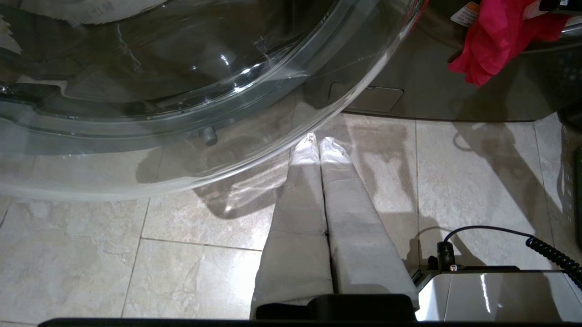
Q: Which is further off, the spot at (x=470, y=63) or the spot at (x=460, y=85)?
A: The spot at (x=460, y=85).
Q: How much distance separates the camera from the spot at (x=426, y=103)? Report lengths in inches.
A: 29.3 inches.
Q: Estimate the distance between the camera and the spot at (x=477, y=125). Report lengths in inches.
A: 32.7 inches.
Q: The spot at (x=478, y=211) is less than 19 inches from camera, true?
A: No.
